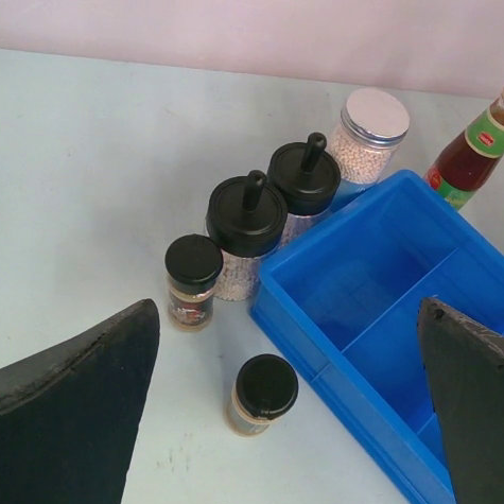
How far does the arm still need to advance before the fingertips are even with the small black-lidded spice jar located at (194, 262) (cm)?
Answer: 12.1 centimeters
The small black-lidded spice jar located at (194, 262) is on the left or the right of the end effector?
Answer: left
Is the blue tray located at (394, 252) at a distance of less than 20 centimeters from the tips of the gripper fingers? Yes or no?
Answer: no
